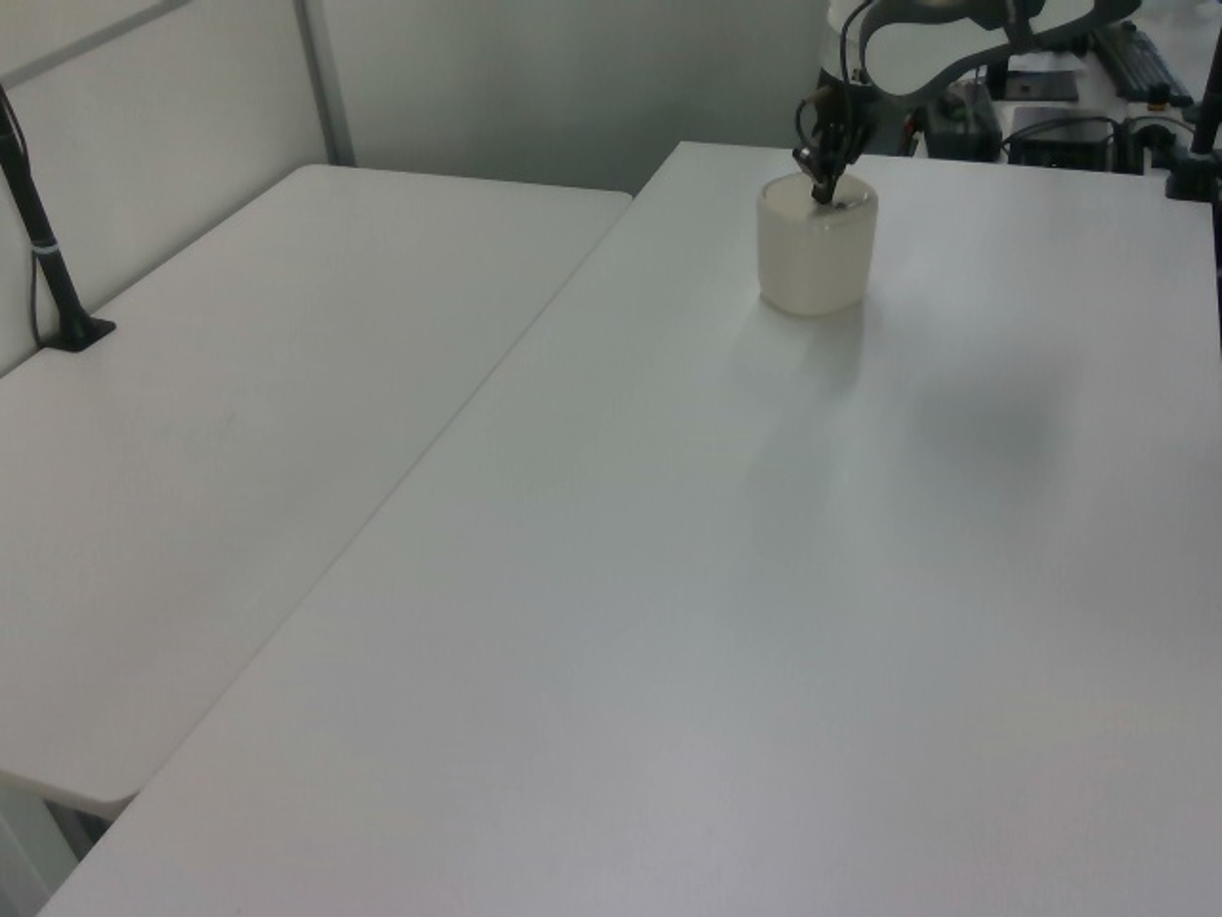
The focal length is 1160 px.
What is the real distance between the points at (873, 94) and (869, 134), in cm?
10.9
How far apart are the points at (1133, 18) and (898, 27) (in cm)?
19.5
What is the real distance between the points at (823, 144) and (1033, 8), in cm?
33.0
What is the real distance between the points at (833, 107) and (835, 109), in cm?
0.3
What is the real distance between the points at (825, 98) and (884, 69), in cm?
18.4
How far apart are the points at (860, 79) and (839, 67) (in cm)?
2.5
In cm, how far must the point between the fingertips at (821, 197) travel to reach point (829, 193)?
1.9
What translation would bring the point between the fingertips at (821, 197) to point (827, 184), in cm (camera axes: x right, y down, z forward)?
0.2, -0.9, -2.8
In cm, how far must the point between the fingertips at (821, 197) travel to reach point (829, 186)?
3.0
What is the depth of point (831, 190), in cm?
136.6
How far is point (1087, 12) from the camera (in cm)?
96.0
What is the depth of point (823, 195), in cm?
137.0
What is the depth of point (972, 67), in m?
1.04
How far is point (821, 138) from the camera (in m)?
1.28
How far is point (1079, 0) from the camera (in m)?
0.96
